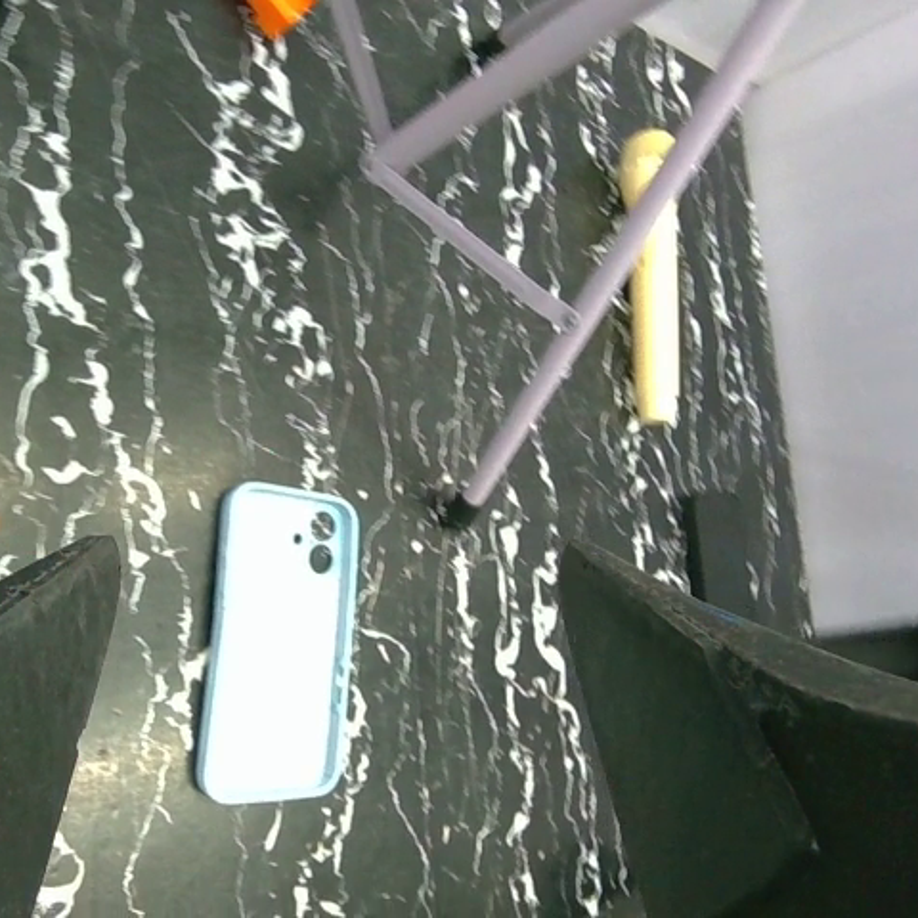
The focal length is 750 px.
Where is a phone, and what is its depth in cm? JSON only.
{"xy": [270, 744], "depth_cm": 36.7}
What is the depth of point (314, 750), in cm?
38.1
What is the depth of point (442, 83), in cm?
50.5
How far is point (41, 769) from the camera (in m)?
0.113
